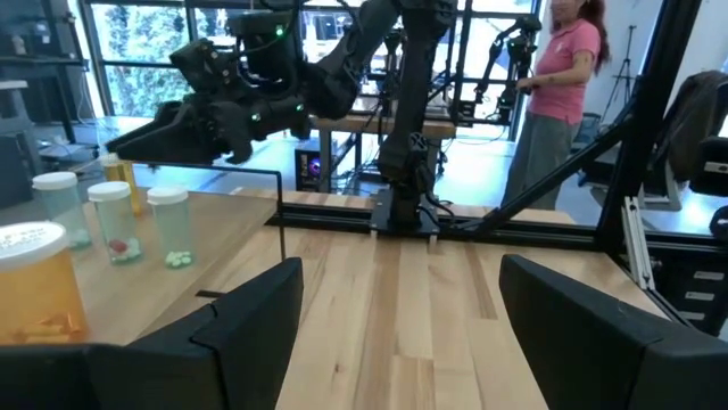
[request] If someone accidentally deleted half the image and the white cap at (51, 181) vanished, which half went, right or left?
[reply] left
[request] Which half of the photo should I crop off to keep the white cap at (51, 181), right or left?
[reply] right
